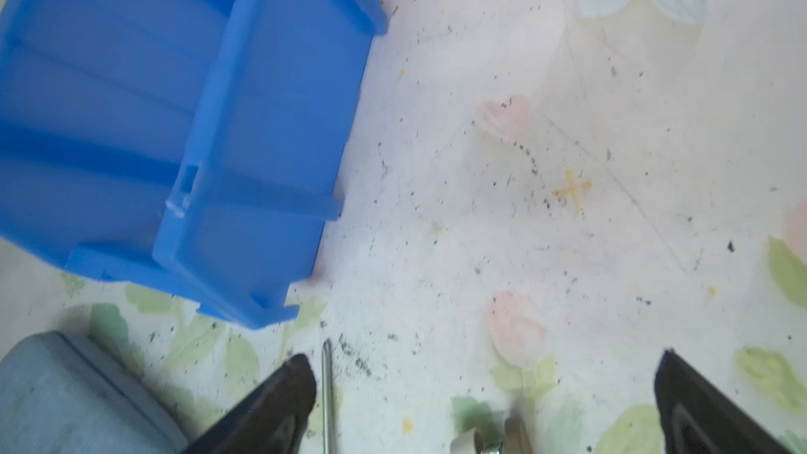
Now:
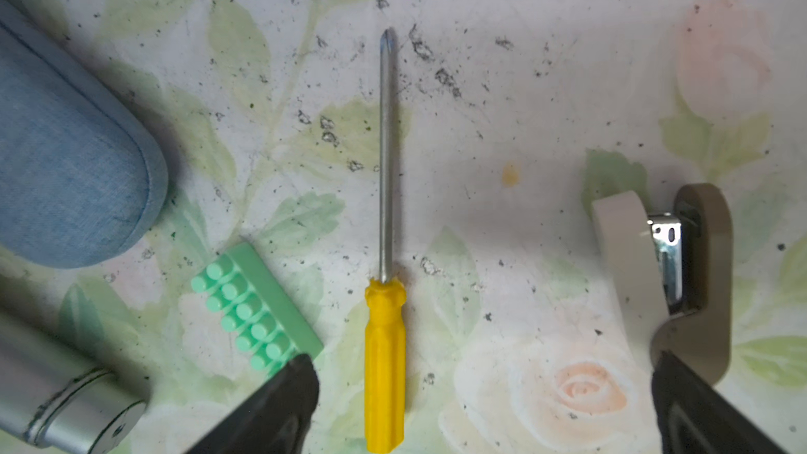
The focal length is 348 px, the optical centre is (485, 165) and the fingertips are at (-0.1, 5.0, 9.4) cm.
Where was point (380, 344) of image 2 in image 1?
out of view
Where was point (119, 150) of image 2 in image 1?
out of view
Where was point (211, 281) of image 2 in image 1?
out of view
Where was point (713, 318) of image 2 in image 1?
out of view
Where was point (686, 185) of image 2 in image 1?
[506, 419]
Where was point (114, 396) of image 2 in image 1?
out of view
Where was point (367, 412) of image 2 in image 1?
out of view
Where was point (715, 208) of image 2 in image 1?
[512, 438]
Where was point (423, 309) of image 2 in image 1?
out of view
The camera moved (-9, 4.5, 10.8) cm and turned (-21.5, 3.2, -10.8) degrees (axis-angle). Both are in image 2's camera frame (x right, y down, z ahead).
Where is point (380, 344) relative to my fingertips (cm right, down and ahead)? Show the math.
In image 1: out of view, so can't triangulate
Depth ≈ 14.6 cm
Right of the camera ≈ -4.4 cm
Down from the camera ≈ 7.0 cm
Offset = (right, down, depth) − fingertips = (-4.4, 7.0, 14.6) − (-0.1, 5.0, 9.4) = (-4.3, 2.0, 5.2) cm
If I closed now, would that point be between the fingertips? no
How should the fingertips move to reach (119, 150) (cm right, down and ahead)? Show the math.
In image 1: out of view, so can't triangulate
Depth ≈ 13.8 cm
Right of the camera = (x − centre x) × depth ÷ focal length = (119 − 485) × 13.8 ÷ 348 = -14.5 cm
Down from the camera = (y − centre y) × depth ÷ focal length = (150 − 165) × 13.8 ÷ 348 = -0.6 cm
Offset = (right, down, depth) − fingertips = (-14.5, -0.6, 13.8) − (-0.1, 5.0, 9.4) = (-14.4, -5.6, 4.4) cm
If I closed now, would that point be between the fingertips? no
